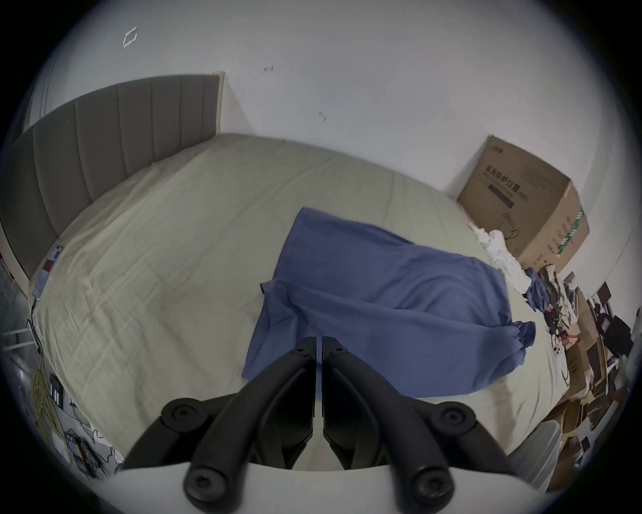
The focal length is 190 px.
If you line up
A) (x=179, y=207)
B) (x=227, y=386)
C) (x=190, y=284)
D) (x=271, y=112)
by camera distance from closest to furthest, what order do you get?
1. (x=227, y=386)
2. (x=190, y=284)
3. (x=179, y=207)
4. (x=271, y=112)

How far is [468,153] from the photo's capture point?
2.510ft

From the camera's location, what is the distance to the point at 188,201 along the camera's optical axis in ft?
1.136

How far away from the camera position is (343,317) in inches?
9.67

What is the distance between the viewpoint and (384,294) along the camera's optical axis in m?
0.290

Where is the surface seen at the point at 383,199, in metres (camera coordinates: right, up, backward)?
(0.195, 0.182, -0.562)

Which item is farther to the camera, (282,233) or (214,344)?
(282,233)

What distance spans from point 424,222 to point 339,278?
40.2 cm

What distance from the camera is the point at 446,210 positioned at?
701 mm

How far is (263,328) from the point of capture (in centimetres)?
21.3

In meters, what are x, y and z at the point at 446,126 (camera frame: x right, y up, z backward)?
(0.668, 0.696, -0.702)

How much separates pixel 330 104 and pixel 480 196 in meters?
0.930

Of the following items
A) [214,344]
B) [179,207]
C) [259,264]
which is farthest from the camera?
[179,207]

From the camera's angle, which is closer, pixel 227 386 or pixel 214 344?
pixel 227 386

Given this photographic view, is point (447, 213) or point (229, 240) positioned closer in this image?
point (229, 240)

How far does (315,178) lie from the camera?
55.6 cm

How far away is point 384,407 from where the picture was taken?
0.049 meters

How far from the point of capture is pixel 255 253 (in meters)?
0.293

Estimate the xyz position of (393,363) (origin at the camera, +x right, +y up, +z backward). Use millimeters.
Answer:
(92, -134, -207)

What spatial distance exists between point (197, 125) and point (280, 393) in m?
1.065

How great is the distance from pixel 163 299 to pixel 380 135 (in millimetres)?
1068

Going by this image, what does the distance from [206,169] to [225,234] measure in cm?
32.6

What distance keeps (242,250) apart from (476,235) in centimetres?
86.0
